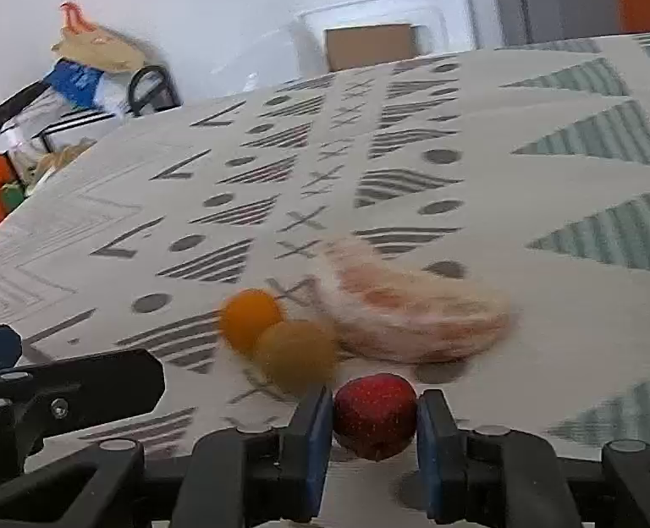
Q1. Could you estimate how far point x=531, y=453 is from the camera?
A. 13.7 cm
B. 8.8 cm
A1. B

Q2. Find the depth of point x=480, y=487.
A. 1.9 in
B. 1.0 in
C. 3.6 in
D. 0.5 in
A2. C

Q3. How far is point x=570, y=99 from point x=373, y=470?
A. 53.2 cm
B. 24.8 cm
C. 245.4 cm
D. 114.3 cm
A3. B

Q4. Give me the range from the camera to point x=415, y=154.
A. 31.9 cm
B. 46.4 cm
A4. A

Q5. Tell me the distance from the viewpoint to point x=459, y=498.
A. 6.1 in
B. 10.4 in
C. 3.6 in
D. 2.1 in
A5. C

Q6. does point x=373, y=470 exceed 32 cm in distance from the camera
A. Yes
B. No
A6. B

